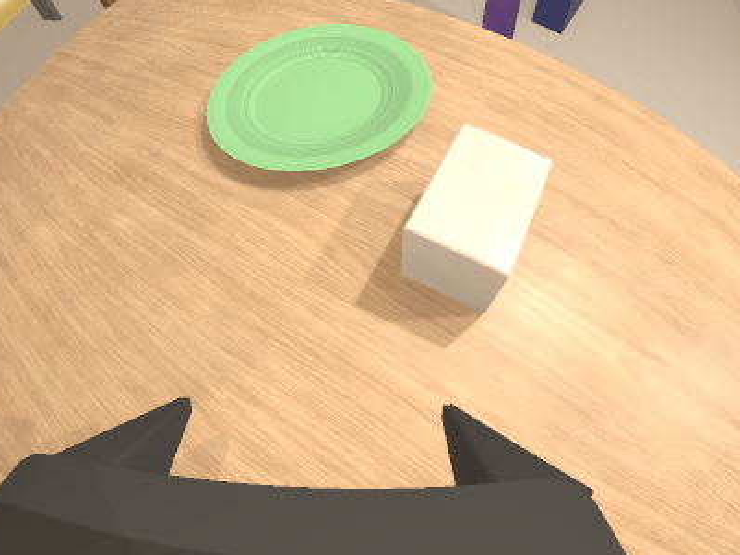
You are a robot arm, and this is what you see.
Prompt: Can you estimate how far point (x=733, y=286) is from the block near (x=473, y=218)?
1. 45.0 cm
2. 23.1 cm
Response: 2

Prompt: Could you estimate how far the plate near (x=318, y=98) is from the camera?
1. 29.8 cm
2. 54.6 cm
Response: 1

Prompt: Along the viewing direction, how far away is the block near (x=473, y=218)?
1. 18.9 cm
2. 8.7 cm
Response: 1

Prompt: In terms of depth, which comes first from the camera: point (x=275, y=343) or point (x=344, y=148)?
1. point (x=275, y=343)
2. point (x=344, y=148)
Response: 1

